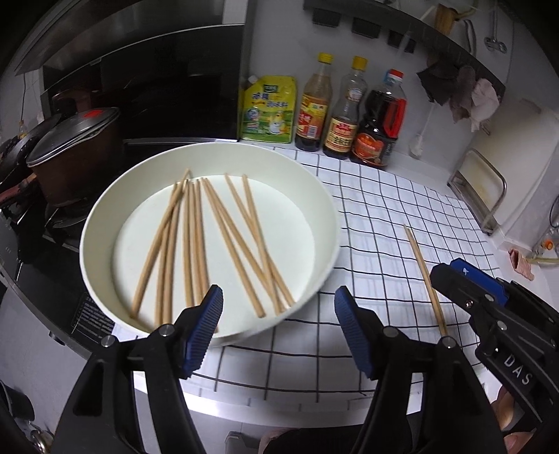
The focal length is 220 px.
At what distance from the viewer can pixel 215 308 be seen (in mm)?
101

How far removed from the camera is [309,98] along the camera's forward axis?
0.40 metres

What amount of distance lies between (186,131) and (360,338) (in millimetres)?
564

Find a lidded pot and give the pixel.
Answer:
(73, 147)

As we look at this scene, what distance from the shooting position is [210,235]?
0.25 metres

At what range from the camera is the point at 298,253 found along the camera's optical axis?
0.831 feet

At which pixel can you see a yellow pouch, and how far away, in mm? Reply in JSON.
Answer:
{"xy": [269, 108], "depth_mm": 460}

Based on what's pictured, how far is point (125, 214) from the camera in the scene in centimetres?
24.8

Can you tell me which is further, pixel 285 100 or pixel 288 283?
pixel 285 100

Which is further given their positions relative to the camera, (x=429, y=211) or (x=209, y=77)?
(x=429, y=211)

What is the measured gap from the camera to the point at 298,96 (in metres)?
0.45

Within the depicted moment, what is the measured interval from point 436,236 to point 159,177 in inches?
20.36

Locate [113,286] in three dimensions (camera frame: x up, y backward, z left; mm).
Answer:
(-58, -184, 187)

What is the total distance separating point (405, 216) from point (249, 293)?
34.0cm

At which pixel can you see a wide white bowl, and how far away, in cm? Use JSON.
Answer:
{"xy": [324, 209], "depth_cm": 24.6}

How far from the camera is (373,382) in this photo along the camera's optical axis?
0.555 ft

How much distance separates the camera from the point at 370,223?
34.2cm

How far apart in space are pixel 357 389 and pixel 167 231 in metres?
0.28

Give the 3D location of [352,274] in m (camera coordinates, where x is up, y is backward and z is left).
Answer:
(-0.053, -0.269, -0.097)

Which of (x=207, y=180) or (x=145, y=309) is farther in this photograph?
(x=207, y=180)
